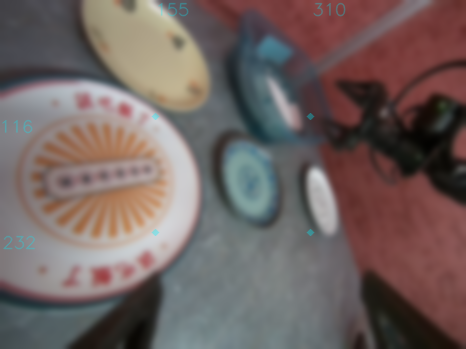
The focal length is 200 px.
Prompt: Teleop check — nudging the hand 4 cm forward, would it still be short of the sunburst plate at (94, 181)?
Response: Yes

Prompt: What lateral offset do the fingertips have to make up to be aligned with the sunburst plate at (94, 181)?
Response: That's 14.4 cm left.

